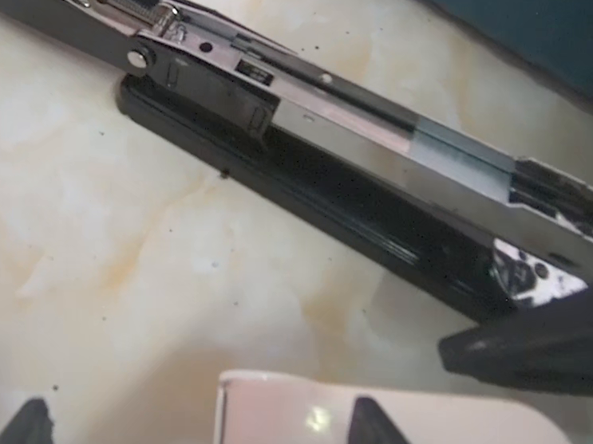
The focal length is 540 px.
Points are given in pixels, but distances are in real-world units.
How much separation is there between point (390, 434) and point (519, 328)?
0.048 metres

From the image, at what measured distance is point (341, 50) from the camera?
0.194 metres

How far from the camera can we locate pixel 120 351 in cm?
13.9

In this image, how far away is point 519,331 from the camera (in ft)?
0.415

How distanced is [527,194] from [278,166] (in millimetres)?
65

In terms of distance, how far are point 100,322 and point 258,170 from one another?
59 millimetres

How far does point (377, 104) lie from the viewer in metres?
0.150

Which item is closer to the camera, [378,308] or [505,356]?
[505,356]

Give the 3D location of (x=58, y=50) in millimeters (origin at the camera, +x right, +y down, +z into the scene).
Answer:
(-78, -52, 160)

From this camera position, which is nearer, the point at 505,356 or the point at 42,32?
the point at 505,356

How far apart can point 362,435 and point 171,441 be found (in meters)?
0.060

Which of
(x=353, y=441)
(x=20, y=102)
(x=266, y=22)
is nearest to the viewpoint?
(x=353, y=441)

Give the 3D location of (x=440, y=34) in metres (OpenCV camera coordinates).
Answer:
(0.054, -0.068, 0.210)

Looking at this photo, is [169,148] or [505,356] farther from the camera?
[169,148]

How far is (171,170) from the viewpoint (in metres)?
0.159

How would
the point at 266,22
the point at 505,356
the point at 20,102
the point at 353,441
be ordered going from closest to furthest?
the point at 353,441
the point at 505,356
the point at 20,102
the point at 266,22

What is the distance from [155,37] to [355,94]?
58 mm

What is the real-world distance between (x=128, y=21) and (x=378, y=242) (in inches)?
3.67

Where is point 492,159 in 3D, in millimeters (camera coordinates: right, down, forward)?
(50, -17, 152)

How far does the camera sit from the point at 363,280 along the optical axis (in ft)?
0.544

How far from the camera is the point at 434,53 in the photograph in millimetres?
206

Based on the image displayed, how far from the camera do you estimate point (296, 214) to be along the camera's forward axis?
16.5cm

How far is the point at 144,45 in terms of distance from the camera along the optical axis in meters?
0.141
